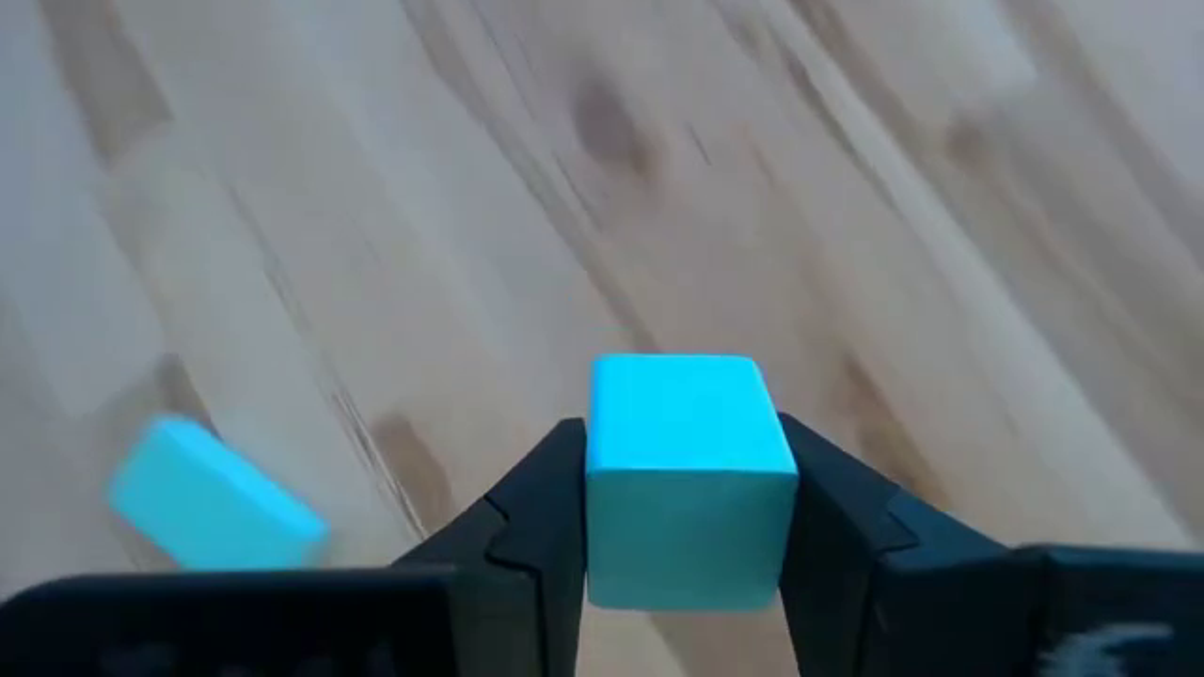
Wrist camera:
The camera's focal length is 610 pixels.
Planning a pinch grasp on the teal block at 681,478: how wide is it (metres)? Format: JSON

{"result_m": 0.028}

The teal block at 681,478 length (metres)? Format: JSON

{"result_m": 0.040}

Tell me how far into the scene the teal block at 681,478 sits, measured from the camera. Report lengths in metres. Format: JSON

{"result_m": 0.081}

